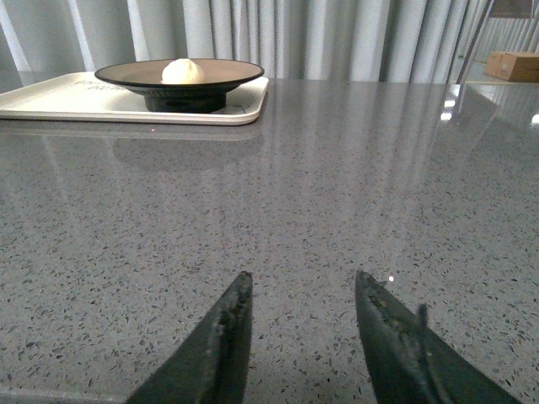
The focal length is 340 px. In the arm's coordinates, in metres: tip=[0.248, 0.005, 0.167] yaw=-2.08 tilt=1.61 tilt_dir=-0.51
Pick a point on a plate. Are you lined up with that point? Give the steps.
Plate: pixel (205, 97)
Going straight down, the gripper lands at: (293, 395)
Offset right in the image ~ -0.090 m
Offset up in the image ~ 0.356 m
Image right, in the arm's axes = (cos(yaw), sin(yaw)) = (cos(-2.08), sin(-2.08)) = (-0.487, -0.873)
Image up, in the arm's axes = (-sin(yaw), cos(yaw)) = (0.873, -0.487)
Move = offset right * image right + offset up * image up = -0.090 * (-0.487, -0.873) + 0.356 * (0.873, -0.487) = (0.355, -0.095) m
Target = tip + move = (0.248, 0.005) + (0.355, -0.095) = (0.603, -0.090) m
Distance to move = sqrt(0.355**2 + (-0.095)**2) = 0.367 m
Lined up (within 0.02 m)? 0.367 >= 0.02, so no
